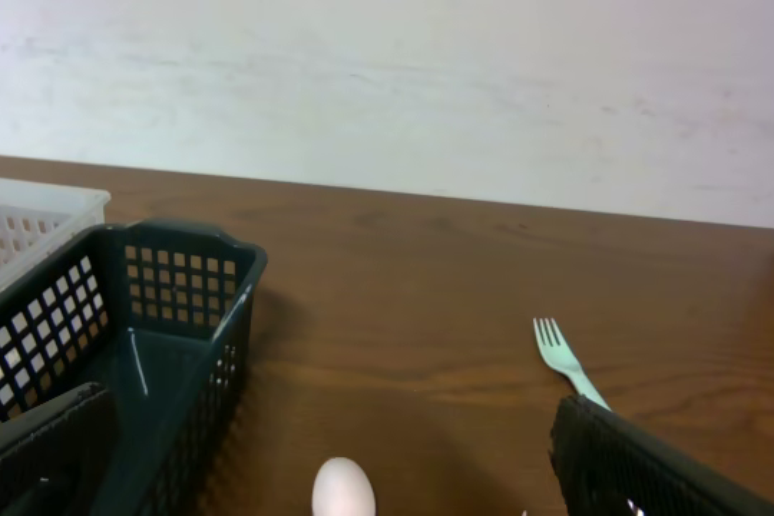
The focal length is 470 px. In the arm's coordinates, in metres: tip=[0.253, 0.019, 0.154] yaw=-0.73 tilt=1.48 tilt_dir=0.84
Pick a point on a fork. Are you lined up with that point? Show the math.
Fork: at (556, 353)
Going straight down, the gripper lands: below the picture
Offset right in the picture ~ 0.180 m
Offset up in the picture ~ 0.216 m
Picture right, in the arm's axes = (cos(yaw), sin(yaw)) = (cos(-0.73), sin(-0.73)) = (0.745, -0.667)
Picture up, in the arm's axes = (-sin(yaw), cos(yaw)) = (0.667, 0.745)
Move = offset right * picture right + offset up * picture up = 0.180 * (0.745, -0.667) + 0.216 * (0.667, 0.745) = (0.278, 0.041) m
New position = tip + move = (0.253, 0.019) + (0.278, 0.041) = (0.531, 0.060) m
Distance to move = sqrt(0.278**2 + 0.041**2) = 0.281 m
Lined up (within 0.02 m)? 0.281 >= 0.02, so no
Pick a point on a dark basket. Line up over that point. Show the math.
Dark basket: at (123, 316)
Going straight down, the gripper lands: below the picture
Offset right in the picture ~ -0.155 m
Offset up in the picture ~ 0.214 m
Picture right, in the arm's axes = (cos(yaw), sin(yaw)) = (cos(-0.73), sin(-0.73)) = (0.745, -0.667)
Picture up, in the arm's axes = (-sin(yaw), cos(yaw)) = (0.667, 0.745)
Move = offset right * picture right + offset up * picture up = -0.155 * (0.745, -0.667) + 0.214 * (0.667, 0.745) = (0.027, 0.263) m
New position = tip + move = (0.253, 0.019) + (0.027, 0.263) = (0.280, 0.282) m
Distance to move = sqrt(0.027**2 + 0.263**2) = 0.264 m
Lined up before moving (within 0.02 m)? 0.264 >= 0.02, so no
